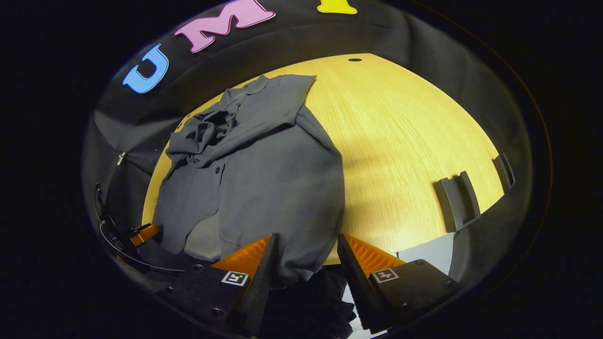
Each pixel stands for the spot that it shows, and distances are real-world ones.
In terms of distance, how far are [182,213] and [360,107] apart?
0.444 m

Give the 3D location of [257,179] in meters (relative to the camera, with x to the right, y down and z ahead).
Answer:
(-0.066, 0.010, 0.216)

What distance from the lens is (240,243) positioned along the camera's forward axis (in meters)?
0.168

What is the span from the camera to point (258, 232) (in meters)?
0.170

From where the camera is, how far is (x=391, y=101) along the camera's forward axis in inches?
8.80

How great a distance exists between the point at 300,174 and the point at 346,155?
7.0 cm

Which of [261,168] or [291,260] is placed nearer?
[291,260]

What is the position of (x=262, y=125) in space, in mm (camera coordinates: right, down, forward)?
(-68, -92, 241)

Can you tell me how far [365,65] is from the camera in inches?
13.39

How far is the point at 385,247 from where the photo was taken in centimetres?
12.5

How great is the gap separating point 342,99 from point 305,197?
0.767 ft

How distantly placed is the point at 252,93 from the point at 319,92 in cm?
24.5

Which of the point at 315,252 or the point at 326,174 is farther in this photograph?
the point at 326,174

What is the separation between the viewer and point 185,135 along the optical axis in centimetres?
24.2

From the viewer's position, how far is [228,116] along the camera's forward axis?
0.276m

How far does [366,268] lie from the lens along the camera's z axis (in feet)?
0.236

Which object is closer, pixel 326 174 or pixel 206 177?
pixel 326 174

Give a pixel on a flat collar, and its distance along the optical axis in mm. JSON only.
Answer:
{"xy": [256, 87], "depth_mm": 421}
